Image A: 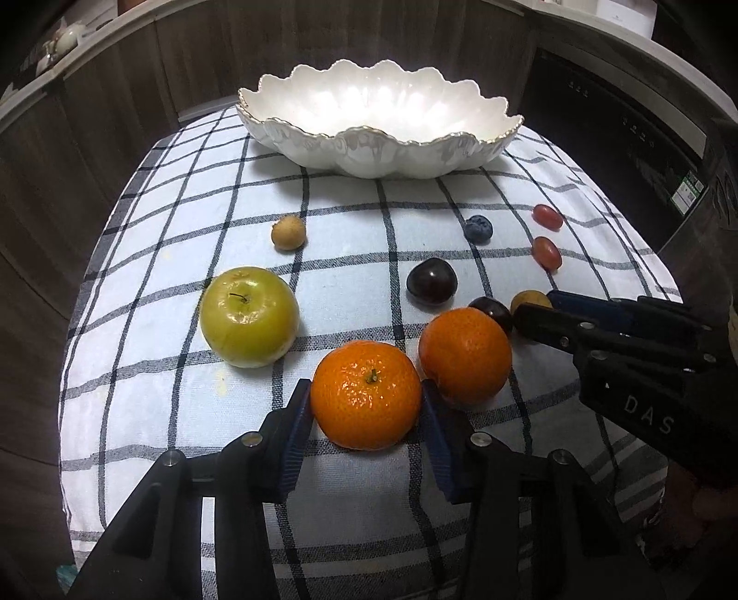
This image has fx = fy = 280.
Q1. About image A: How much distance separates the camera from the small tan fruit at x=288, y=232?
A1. 16.9 centimeters

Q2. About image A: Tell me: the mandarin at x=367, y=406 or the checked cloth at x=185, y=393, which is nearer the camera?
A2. the mandarin

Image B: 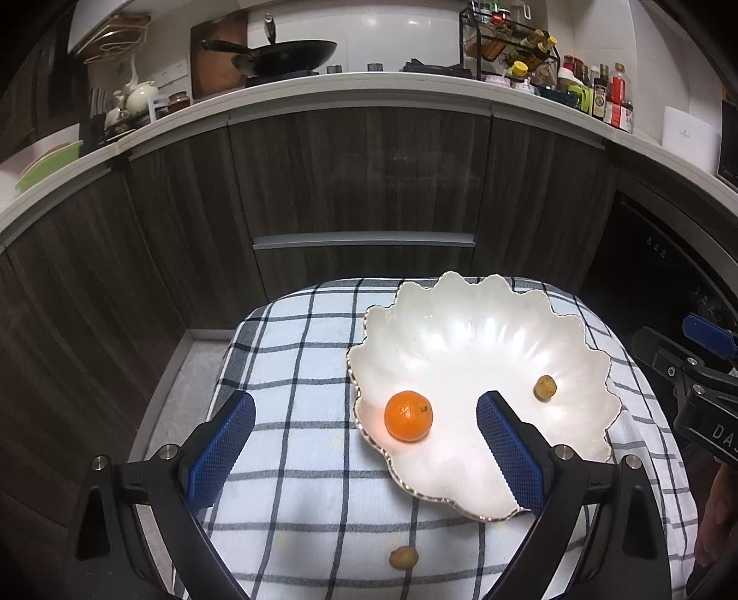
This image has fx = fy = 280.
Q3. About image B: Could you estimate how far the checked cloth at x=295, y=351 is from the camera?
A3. 33.8 centimeters

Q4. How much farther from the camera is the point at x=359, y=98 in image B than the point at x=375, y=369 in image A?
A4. 35.7 centimeters

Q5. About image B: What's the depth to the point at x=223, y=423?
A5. 8.0 centimeters

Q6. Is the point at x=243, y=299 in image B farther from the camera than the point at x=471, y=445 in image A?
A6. yes

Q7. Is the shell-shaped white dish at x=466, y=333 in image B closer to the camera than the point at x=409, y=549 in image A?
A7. no

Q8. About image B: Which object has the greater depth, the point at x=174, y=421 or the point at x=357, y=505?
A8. the point at x=174, y=421

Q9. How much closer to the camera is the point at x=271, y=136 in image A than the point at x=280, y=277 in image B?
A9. 60.9 centimeters

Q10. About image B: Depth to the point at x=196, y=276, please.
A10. 76.9 centimeters

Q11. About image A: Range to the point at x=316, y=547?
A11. 9.4 centimeters

